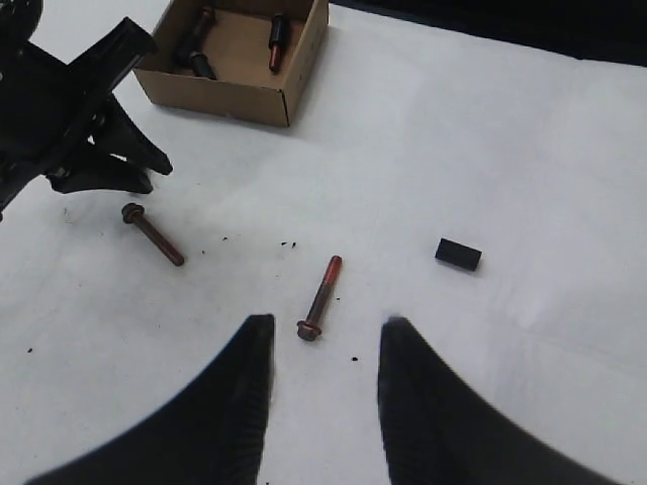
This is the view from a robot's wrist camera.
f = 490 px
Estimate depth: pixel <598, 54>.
52.1 centimeters
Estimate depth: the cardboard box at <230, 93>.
46.0 centimeters
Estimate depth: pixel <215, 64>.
53.2 centimeters
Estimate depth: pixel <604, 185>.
44.3 centimeters
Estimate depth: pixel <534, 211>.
43.4 centimeters
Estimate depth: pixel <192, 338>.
39.7 centimeters
